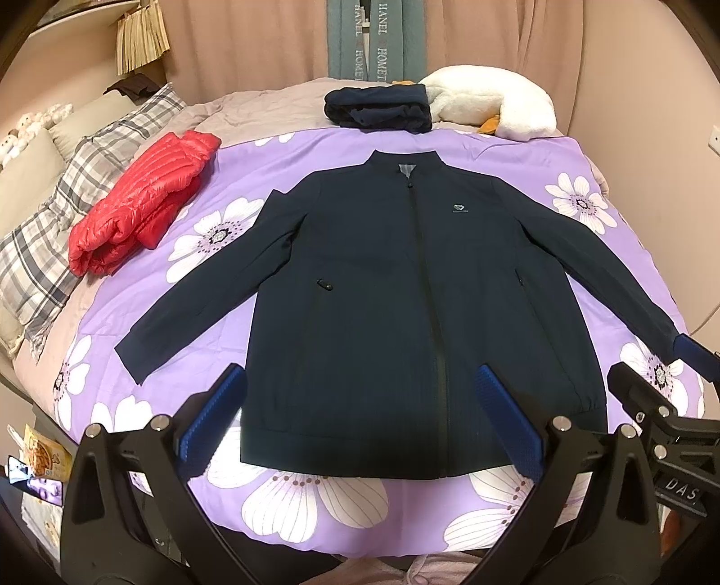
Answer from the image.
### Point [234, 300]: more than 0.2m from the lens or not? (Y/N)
Y

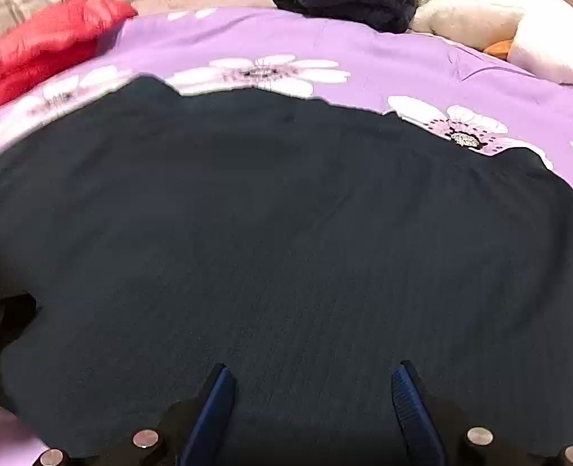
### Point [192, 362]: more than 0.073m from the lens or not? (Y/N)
Y

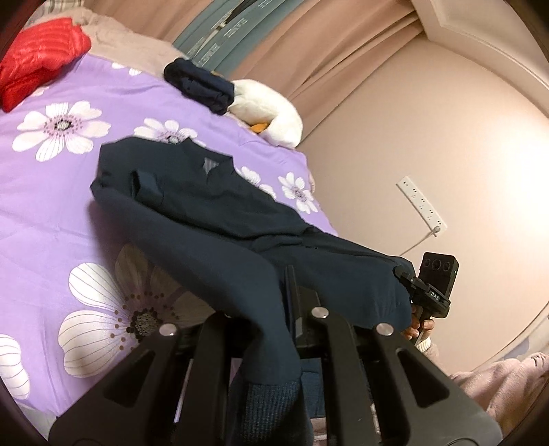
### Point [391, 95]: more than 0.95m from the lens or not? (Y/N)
Y

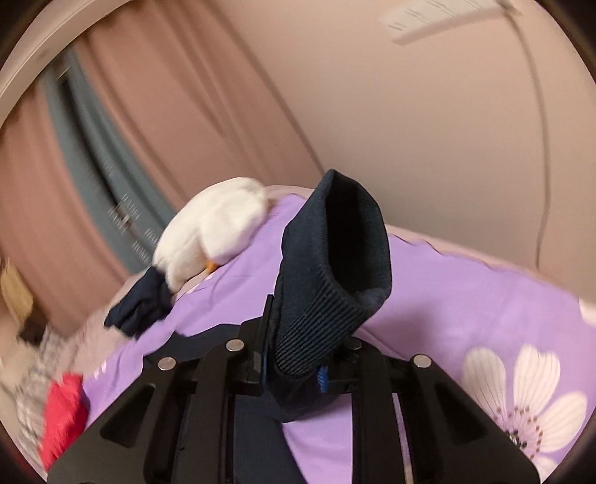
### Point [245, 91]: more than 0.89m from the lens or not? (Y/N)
Y

